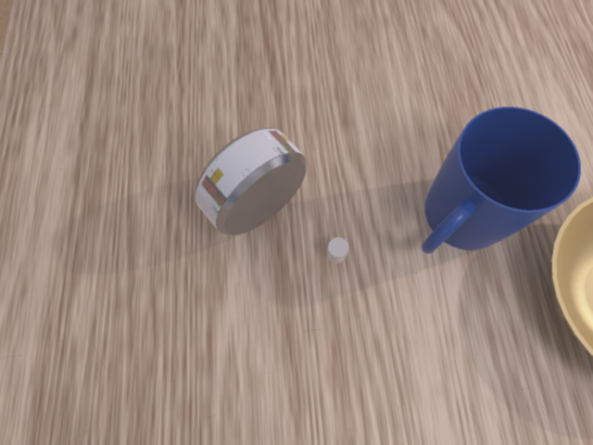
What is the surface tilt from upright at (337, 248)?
90 degrees.
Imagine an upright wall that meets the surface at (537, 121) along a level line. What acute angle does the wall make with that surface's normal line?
90 degrees.
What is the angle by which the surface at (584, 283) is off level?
2 degrees.
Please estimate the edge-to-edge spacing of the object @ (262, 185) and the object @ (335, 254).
50 mm.
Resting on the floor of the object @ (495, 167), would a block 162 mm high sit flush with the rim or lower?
No.
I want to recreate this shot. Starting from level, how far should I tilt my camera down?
69 degrees.
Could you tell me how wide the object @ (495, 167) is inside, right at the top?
74 mm.
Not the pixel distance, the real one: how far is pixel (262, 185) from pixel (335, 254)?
81 mm.
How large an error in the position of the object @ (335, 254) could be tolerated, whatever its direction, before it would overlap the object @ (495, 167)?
54 mm.
